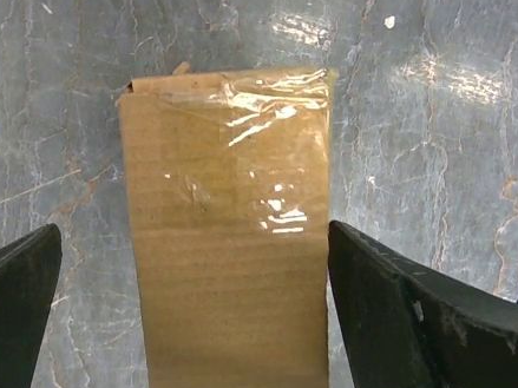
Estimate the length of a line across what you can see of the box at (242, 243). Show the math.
True size: about 4.9 cm
Edge pixels: (134, 250), (325, 239)
Size in pixels = sqrt((325 - 134)^2 + (250 - 239)^2) = 191 px
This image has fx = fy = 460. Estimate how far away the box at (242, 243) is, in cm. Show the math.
Depth = focal length * true size / size in pixels = 460 * 4.9 / 191 = 11.8 cm
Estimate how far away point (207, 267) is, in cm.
12.0
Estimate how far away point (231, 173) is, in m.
0.12
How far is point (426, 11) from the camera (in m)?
0.28
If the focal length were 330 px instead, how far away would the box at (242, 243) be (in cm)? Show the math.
Depth = focal length * true size / size in pixels = 330 * 4.9 / 191 = 8.5 cm
